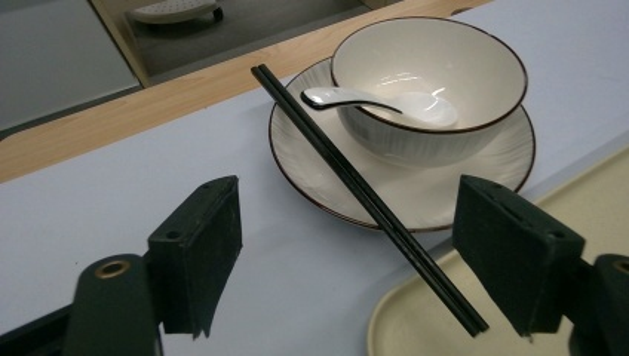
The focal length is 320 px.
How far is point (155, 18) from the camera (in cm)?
145.1
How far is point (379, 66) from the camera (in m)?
0.227
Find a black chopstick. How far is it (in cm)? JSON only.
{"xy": [466, 315], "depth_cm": 14.0}
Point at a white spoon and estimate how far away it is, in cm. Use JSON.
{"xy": [430, 113], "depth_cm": 22.7}
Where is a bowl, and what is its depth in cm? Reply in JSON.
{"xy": [435, 57], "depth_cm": 22.7}
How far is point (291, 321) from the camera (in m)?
0.180
